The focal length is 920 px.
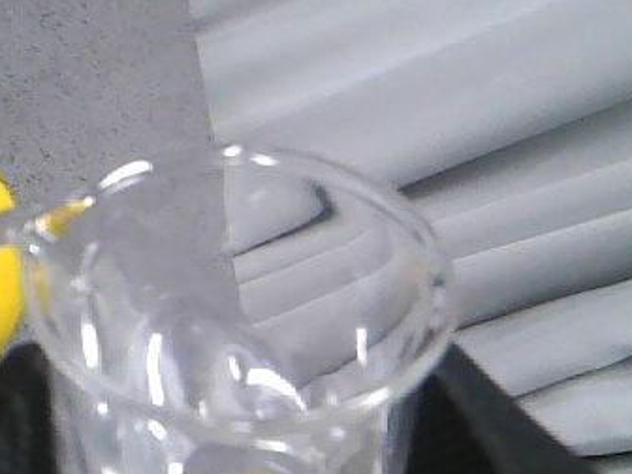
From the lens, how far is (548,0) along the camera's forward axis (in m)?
0.631

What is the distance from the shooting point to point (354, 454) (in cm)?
9.8

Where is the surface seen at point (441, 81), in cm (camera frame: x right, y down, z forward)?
(8.7, -10.8, 64.3)

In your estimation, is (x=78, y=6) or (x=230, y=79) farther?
(x=230, y=79)

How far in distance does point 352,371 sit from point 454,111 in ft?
1.662

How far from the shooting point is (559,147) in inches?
25.24

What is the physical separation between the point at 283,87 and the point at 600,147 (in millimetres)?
235

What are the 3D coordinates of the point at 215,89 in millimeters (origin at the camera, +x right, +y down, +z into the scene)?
(-80, -118, 728)

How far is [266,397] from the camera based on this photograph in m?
0.140

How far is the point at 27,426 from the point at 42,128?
0.433 metres

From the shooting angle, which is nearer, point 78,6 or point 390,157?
point 78,6

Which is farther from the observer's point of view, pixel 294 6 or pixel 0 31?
pixel 294 6

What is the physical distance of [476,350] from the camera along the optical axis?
59.5 cm

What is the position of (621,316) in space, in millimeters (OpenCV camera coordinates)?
(175, 45, 556)

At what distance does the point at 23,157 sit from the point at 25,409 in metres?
0.408

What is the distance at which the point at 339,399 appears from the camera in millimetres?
145

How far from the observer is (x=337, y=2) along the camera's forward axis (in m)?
0.717

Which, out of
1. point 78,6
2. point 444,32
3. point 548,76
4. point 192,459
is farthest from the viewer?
point 444,32

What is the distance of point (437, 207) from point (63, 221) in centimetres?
55.0

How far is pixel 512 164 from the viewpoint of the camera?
0.649 metres

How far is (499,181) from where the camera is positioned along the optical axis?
2.123 feet

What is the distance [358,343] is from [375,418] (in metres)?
0.062

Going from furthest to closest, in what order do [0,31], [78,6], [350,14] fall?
[350,14] → [78,6] → [0,31]
